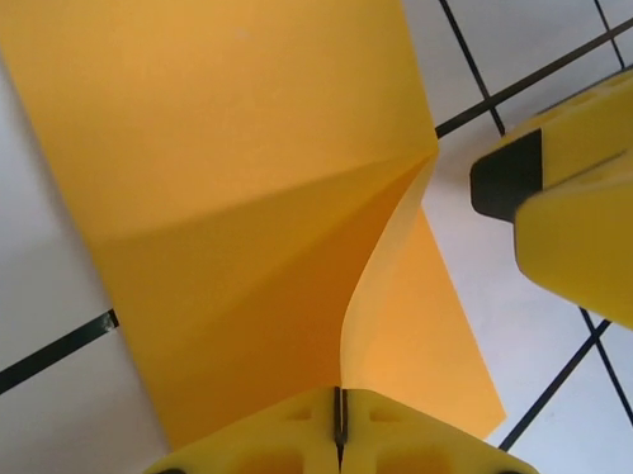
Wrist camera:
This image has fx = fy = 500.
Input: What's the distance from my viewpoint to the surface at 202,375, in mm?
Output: 117
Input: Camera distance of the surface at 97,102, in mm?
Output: 114
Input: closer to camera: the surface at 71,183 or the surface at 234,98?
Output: surface at 71,183
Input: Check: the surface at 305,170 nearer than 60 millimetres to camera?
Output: No.
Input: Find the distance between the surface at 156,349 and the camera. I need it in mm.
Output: 113
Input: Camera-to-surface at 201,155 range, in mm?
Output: 123
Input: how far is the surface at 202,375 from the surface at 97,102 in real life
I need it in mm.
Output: 67
